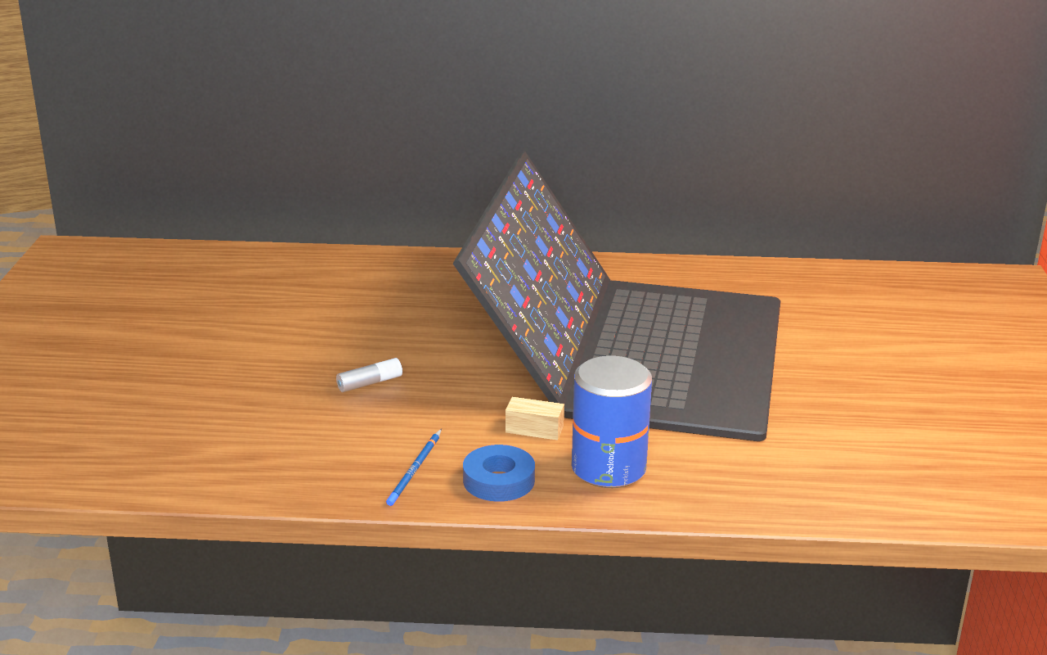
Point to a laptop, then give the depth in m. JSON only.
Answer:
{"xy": [604, 316], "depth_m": 1.611}

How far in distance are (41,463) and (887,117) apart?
1.120m

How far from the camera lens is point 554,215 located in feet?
5.356

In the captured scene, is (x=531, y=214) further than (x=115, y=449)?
Yes

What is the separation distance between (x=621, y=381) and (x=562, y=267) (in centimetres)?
33.1

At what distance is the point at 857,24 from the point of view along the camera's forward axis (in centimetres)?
172.1

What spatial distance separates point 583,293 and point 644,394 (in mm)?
344

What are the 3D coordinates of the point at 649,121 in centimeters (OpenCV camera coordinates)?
(16.5, -27.1, 179.4)

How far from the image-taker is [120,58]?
1790mm

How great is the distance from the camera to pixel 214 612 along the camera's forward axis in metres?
2.223

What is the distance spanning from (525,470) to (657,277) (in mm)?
495

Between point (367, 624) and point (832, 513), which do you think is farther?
point (367, 624)

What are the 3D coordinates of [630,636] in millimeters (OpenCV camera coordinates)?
(172, 496, 2189)

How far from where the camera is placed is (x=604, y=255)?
1791 millimetres

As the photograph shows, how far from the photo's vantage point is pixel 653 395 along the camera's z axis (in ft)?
4.758

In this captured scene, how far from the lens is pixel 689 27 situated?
1.733 m

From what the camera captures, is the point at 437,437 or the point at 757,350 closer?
the point at 437,437

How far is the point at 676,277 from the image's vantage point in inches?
68.28
